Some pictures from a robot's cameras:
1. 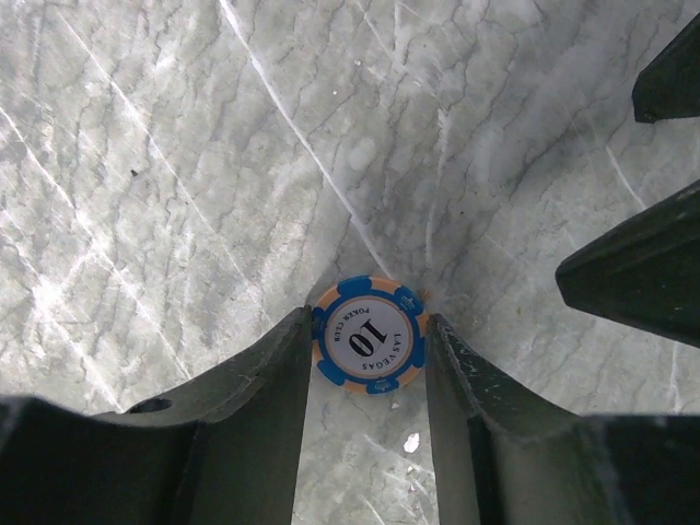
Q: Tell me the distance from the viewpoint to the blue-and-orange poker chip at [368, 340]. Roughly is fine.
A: 6 inches
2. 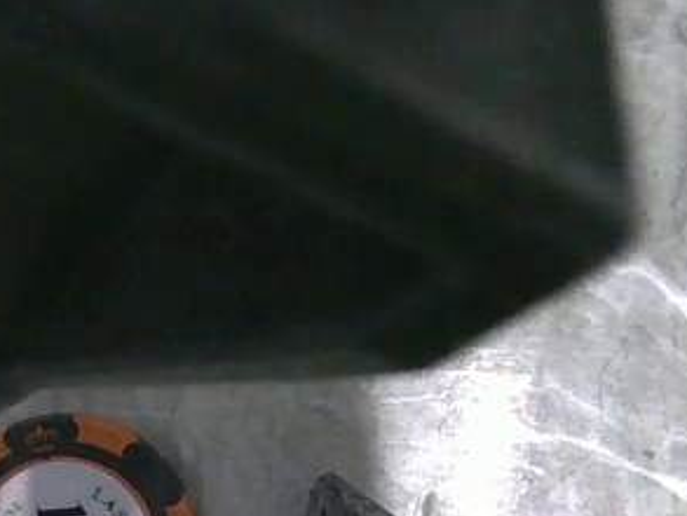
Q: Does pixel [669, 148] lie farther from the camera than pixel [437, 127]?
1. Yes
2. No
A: 1. Yes
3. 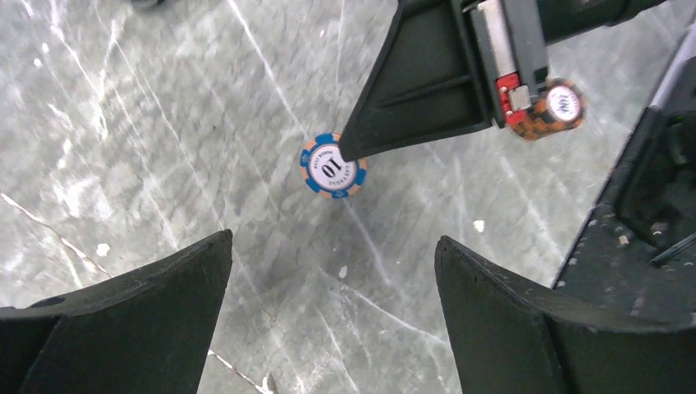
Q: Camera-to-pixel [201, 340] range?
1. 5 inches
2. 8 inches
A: 1. 5 inches
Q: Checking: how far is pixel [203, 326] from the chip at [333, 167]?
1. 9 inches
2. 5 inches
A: 2. 5 inches
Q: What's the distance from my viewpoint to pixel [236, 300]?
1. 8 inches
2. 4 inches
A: 1. 8 inches
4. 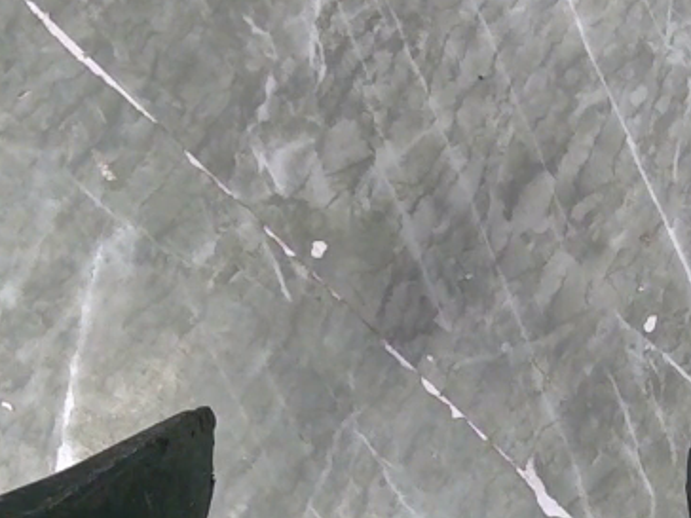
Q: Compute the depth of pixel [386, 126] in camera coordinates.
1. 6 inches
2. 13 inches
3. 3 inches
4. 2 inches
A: 2. 13 inches
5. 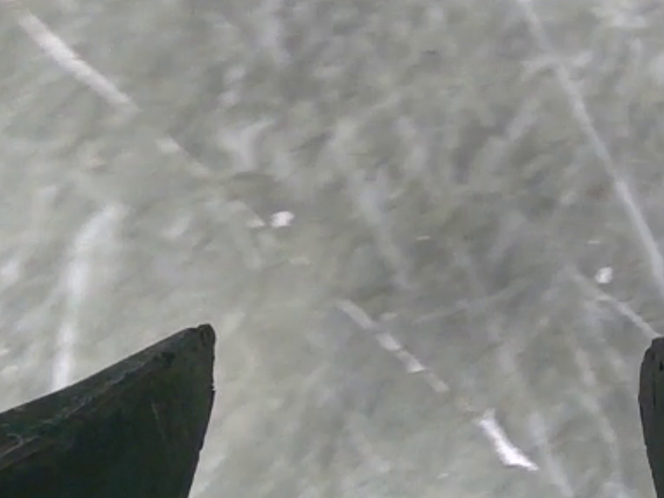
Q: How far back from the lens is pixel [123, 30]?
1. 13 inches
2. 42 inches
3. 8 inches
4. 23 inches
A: 1. 13 inches
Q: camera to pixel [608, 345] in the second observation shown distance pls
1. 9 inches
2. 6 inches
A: 2. 6 inches
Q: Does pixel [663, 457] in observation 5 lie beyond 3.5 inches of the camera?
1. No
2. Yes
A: 2. Yes
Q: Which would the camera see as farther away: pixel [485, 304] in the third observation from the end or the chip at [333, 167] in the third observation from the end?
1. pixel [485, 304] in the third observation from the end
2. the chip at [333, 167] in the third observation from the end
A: 2. the chip at [333, 167] in the third observation from the end
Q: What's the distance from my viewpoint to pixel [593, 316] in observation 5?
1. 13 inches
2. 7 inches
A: 1. 13 inches
